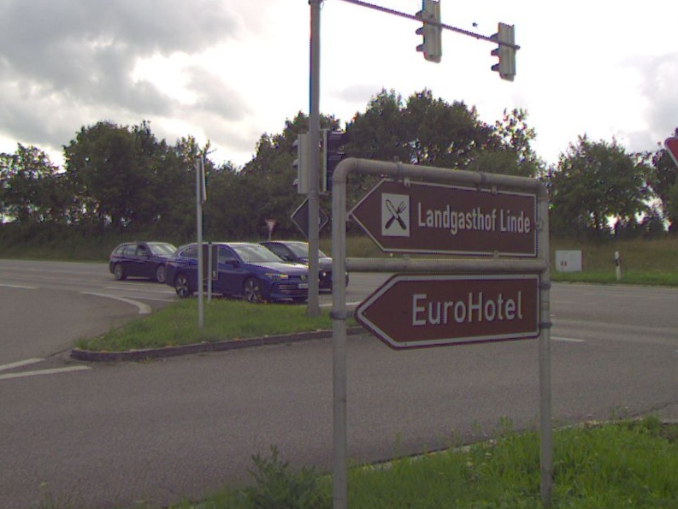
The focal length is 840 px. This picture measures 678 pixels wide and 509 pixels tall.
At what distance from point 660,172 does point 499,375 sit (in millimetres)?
3684

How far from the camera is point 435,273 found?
4.24 m

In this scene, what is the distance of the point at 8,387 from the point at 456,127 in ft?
212

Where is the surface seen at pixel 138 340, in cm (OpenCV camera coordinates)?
(-283, 117, 1161)

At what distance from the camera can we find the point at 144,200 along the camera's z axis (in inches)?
2554

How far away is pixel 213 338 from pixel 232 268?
863cm

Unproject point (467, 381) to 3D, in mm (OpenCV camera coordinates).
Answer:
(1375, 1327, 9463)

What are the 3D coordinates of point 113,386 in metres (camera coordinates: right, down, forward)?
(-2.36, 1.32, 8.58)

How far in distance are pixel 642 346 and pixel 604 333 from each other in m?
1.42

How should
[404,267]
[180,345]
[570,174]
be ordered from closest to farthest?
[404,267], [180,345], [570,174]

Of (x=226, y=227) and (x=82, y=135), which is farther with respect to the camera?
(x=82, y=135)

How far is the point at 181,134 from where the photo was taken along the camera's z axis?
73337 mm

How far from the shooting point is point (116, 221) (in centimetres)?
6849

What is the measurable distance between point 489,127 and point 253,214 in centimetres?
2383

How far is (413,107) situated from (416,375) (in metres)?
62.4

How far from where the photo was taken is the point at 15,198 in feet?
243

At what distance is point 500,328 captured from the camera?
460cm

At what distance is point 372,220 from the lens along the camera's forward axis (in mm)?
4009

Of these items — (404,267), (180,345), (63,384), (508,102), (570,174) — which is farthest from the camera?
(508,102)

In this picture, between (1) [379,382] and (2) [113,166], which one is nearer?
(1) [379,382]

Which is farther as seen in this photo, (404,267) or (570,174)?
(570,174)

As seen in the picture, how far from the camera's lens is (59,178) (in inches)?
2901

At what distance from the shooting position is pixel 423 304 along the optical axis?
4.18 meters
